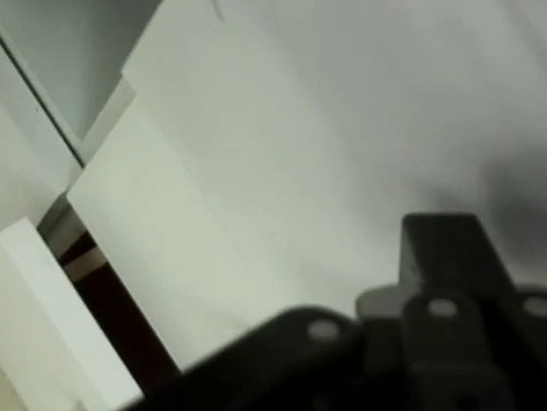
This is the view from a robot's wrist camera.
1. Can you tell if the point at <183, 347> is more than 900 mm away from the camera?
no
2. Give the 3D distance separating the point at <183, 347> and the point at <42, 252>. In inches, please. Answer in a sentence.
The 3D distance between the point at <183, 347> and the point at <42, 252> comes to 4.0 in.
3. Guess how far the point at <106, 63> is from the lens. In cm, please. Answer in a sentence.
The z-distance from the camera to the point at <106, 63> is 51.5 cm.
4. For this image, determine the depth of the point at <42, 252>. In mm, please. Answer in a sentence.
The range from the camera to the point at <42, 252> is 498 mm.
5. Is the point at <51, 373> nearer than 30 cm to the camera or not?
no
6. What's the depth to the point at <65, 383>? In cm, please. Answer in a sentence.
The point at <65, 383> appears at a camera distance of 59.4 cm.
